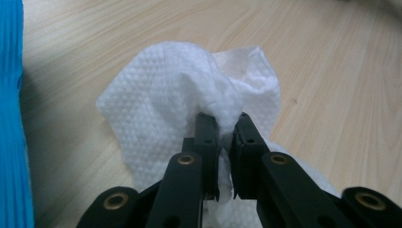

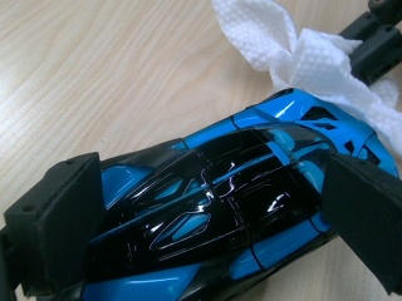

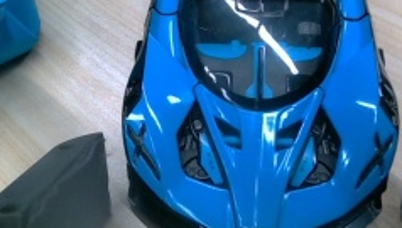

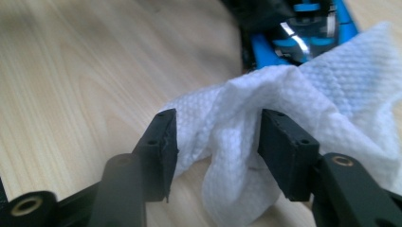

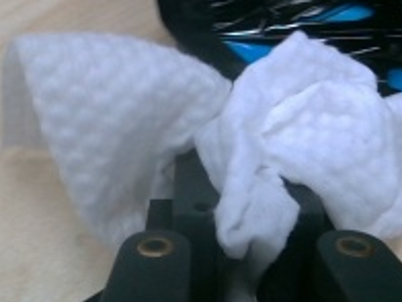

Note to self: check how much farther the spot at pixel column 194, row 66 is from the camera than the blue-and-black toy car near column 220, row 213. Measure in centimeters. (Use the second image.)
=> 9.2
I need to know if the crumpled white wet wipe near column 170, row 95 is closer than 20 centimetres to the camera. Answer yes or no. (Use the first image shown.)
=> yes
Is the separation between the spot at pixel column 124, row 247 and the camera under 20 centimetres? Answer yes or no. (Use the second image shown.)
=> yes
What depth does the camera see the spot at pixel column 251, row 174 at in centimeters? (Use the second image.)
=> 9.7
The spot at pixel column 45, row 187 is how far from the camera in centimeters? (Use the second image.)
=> 6.8
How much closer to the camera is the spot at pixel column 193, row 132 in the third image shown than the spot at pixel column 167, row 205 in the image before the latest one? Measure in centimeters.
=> 2.8
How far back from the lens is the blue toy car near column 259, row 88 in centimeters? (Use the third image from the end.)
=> 8.3
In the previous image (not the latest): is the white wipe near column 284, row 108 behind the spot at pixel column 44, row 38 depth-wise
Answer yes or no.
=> no
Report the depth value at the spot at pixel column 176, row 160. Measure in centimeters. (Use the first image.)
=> 6.7
